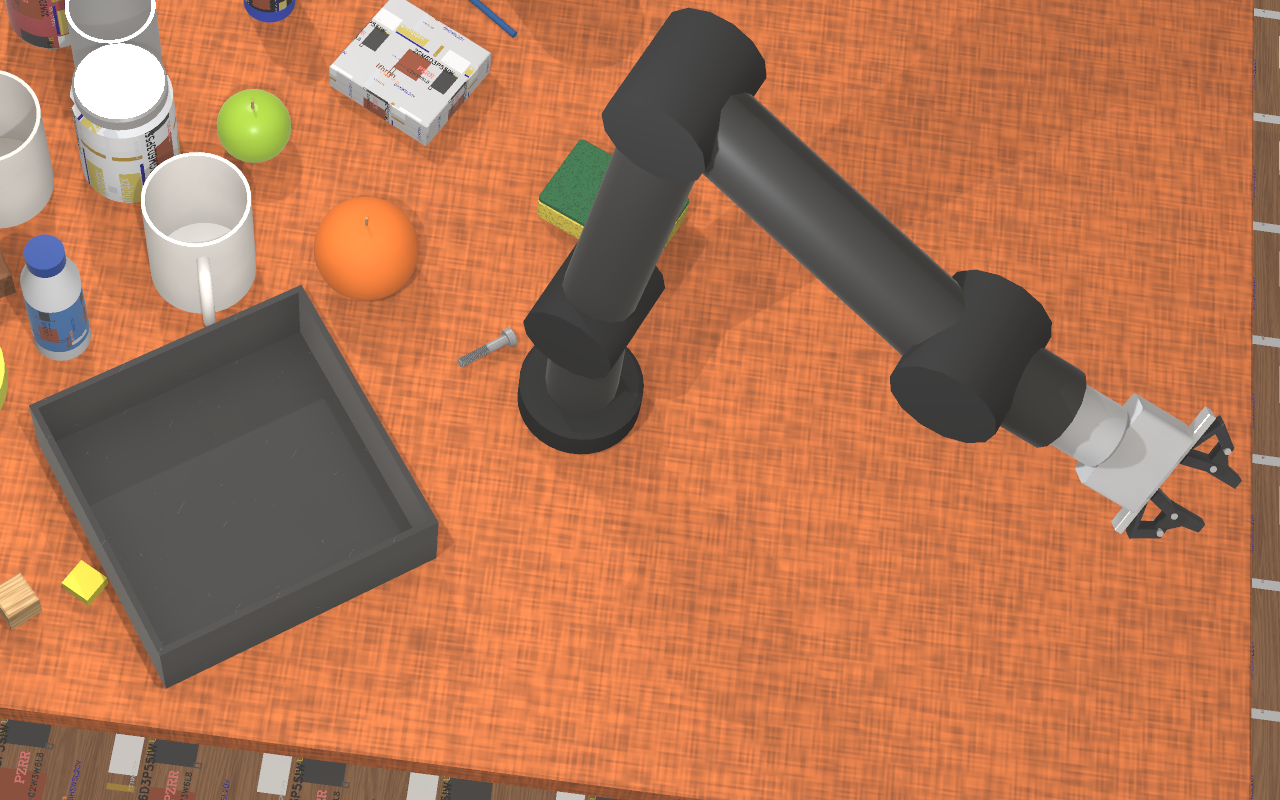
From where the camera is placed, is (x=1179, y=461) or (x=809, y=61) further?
(x=809, y=61)

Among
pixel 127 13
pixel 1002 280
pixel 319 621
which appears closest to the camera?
pixel 1002 280

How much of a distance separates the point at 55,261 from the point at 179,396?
0.539 feet

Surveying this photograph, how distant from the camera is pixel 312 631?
2.038m

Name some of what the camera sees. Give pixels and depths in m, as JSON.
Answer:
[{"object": "block", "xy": [18, 601], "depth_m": 1.998}, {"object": "jar", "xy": [122, 118], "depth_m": 2.074}]

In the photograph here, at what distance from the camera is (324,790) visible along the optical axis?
8.987 feet

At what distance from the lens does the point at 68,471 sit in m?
2.002

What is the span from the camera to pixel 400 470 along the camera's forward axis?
6.655ft

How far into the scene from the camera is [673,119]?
165.6 centimetres

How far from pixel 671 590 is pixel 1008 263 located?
1.363ft

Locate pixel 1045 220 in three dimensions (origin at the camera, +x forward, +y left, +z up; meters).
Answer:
(2.258, -0.341, 0.151)

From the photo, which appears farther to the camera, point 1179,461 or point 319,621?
point 319,621

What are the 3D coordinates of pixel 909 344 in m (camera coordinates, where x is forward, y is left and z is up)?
(1.688, -0.169, 0.035)

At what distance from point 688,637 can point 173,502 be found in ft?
1.345

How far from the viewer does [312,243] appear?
2.184m

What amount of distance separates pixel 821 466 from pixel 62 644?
0.605 meters

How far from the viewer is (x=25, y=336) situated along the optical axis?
2.124 metres

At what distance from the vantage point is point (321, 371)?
213.1 centimetres
